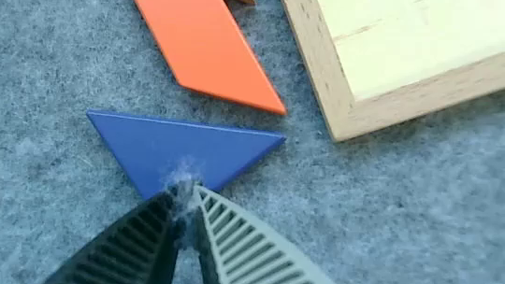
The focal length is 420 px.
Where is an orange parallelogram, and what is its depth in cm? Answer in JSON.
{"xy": [207, 50], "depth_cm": 13.4}
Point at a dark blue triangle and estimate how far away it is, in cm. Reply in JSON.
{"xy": [161, 152], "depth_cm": 13.4}
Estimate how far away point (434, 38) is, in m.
0.126
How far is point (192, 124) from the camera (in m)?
0.133
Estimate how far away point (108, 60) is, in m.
0.151
